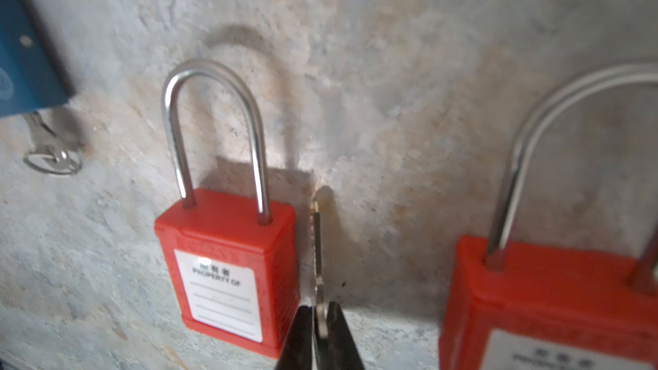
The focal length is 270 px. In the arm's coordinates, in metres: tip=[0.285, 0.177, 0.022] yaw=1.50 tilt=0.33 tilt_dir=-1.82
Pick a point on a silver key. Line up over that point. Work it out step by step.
Silver key: pixel (319, 239)
Where the gripper would land: (309, 321)
Gap right in the image ~ 0.002 m
Gap up in the image ~ 0.030 m
Image right, in the arm's axes = (cos(yaw), sin(yaw)) = (cos(1.50), sin(1.50)) = (0.071, 0.997)
Image up, in the arm's axes = (-sin(yaw), cos(yaw)) = (-0.997, 0.071)
Move = gap right * image right + gap up * image up = 0.002 * (0.071, 0.997) + 0.030 * (-0.997, 0.071) = (-0.030, 0.004) m
Target = tip + move = (0.285, 0.177) + (-0.030, 0.004) = (0.255, 0.181) m
Length of the move = sqrt((-0.030)**2 + 0.004**2) = 0.030 m
Lined up to begin with (within 0.02 m)? 0.030 >= 0.02, so no
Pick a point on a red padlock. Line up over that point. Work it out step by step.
Red padlock: pixel (228, 261)
Where the gripper would land: (309, 321)
Gap right in the image ~ -0.020 m
Gap up in the image ~ 0.030 m
Image right, in the arm's axes = (cos(yaw), sin(yaw)) = (cos(1.50), sin(1.50)) = (0.071, 0.997)
Image up, in the arm's axes = (-sin(yaw), cos(yaw)) = (-0.997, 0.071)
Move = gap right * image right + gap up * image up = -0.020 * (0.071, 0.997) + 0.030 * (-0.997, 0.071) = (-0.031, -0.018) m
Target = tip + move = (0.285, 0.177) + (-0.031, -0.018) = (0.254, 0.159) m
Length of the move = sqrt((-0.031)**2 + (-0.018)**2) = 0.036 m
Lined up to begin with (within 0.02 m)? 0.036 >= 0.02, so no
